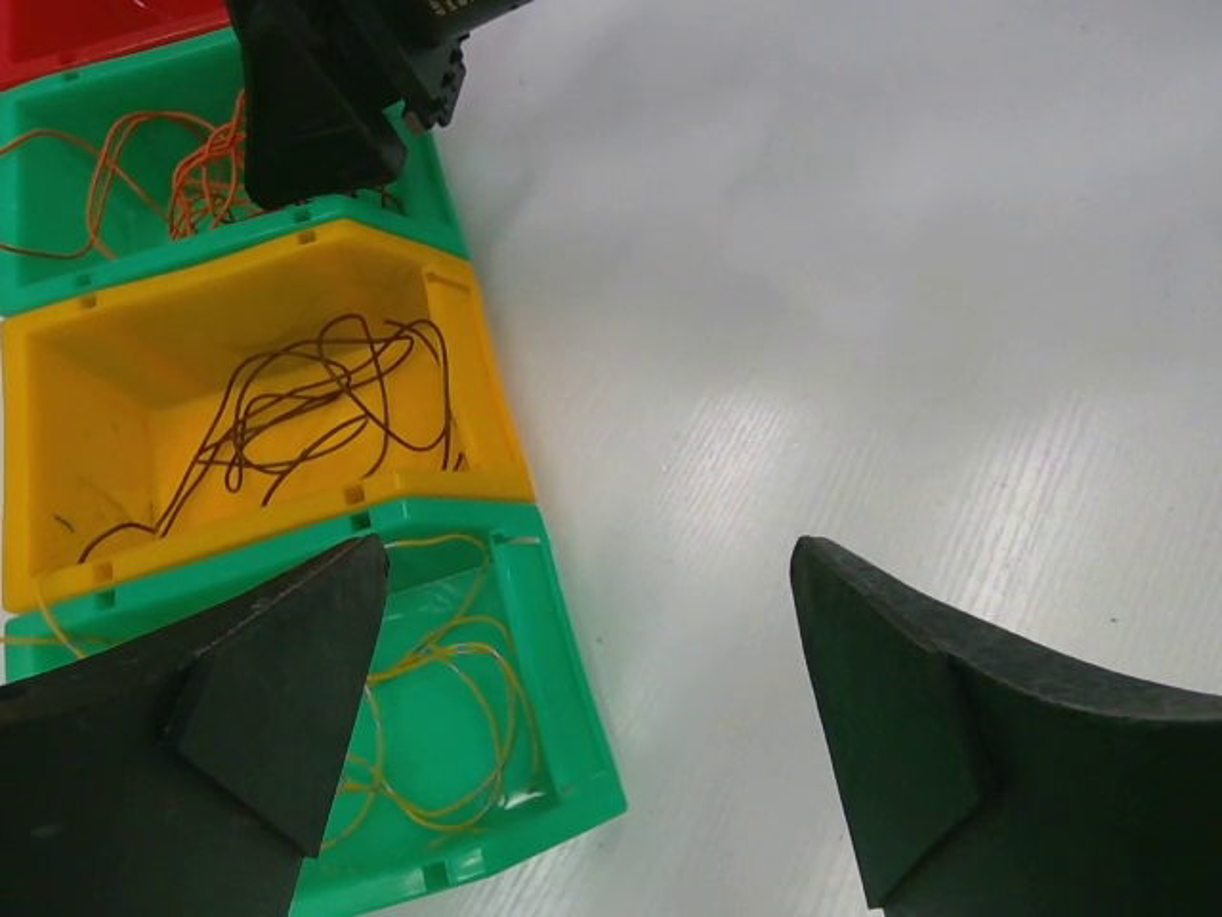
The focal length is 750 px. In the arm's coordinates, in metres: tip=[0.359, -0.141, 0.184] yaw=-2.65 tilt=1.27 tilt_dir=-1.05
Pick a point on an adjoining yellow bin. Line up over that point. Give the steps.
Adjoining yellow bin: at (117, 373)
Going straight down, the gripper lands at: (637, 660)
Gap right in the image ≈ -0.218 m
Gap up in the image ≈ 0.116 m
Image right, in the arm's axes = (cos(yaw), sin(yaw)) = (cos(-2.65), sin(-2.65)) = (-0.882, -0.472)
Image up, in the arm's axes = (-sin(yaw), cos(yaw)) = (0.472, -0.882)
Move = gap right × image right + gap up × image up = -0.218 × (-0.882, -0.472) + 0.116 × (0.472, -0.882) = (0.247, 0.001) m
Goal = tip + move = (0.359, -0.141) + (0.247, 0.001) = (0.606, -0.140) m
Length of the move = √(0.247² + 0.001²) = 0.247 m
Lined up to begin with (within 0.02 m)? 0.247 ≥ 0.02, so no
